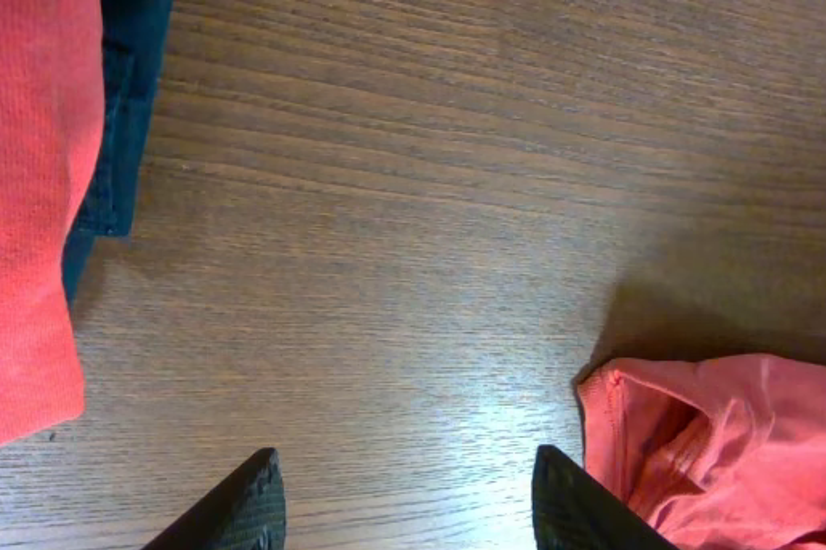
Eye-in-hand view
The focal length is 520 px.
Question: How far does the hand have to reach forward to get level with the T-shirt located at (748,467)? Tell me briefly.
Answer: That'd be 13.2 centimetres.

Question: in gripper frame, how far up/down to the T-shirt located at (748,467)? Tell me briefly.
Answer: Move the gripper 13.0 centimetres down.

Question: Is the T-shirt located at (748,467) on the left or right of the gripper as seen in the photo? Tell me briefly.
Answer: Right, as far as I can tell.

